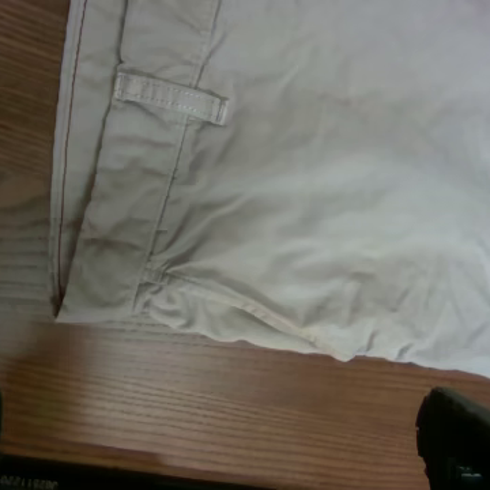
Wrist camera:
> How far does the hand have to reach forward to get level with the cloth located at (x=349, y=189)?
166 millimetres
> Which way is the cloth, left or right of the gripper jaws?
Right
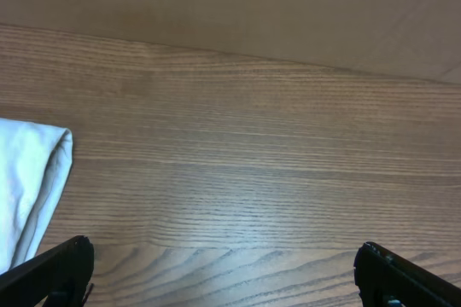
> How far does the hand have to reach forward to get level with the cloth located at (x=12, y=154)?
137 millimetres
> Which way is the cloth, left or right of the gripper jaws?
Left
